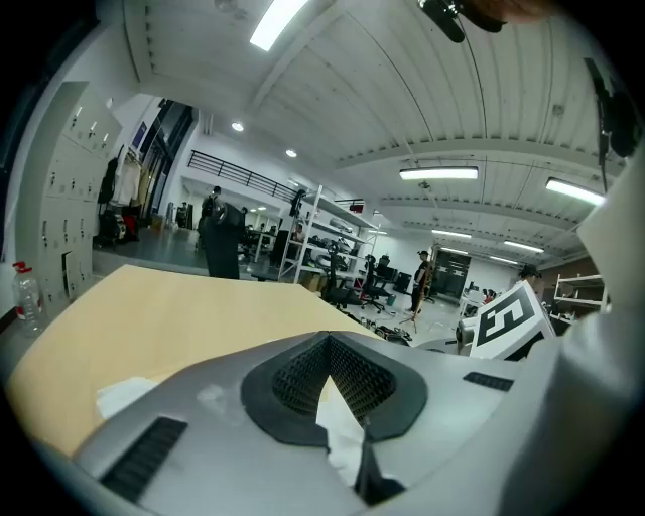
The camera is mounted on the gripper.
depth from camera for the surface at <383, 202>
Roughly is fine. Say it as you would aloud. Answer: three hundred ninety-three centimetres
Give me the depth of the surface at <359, 186>. Roughly is fine. Say it as you would aloud. Answer: three hundred fifty centimetres
depth from camera for the surface at <206, 320>
Roughly is fine. Say it as you would aloud. Answer: thirty-six centimetres
Is the surface at <341, 137> less than 88 centimetres from the camera? Write 1 for yes and 0 for no. Answer: 0
which is deeper the surface at <363, 313> or the surface at <408, 266> Answer: the surface at <408, 266>
Range to the surface at <361, 224>? Roughly is fine. Say it as you would aloud. Answer: three hundred fifty-three centimetres
Straight-line distance, the surface at <361, 224> to the surface at <206, 320>? Roughly is fine. Say it as you would aloud. Answer: three hundred fifty-two centimetres
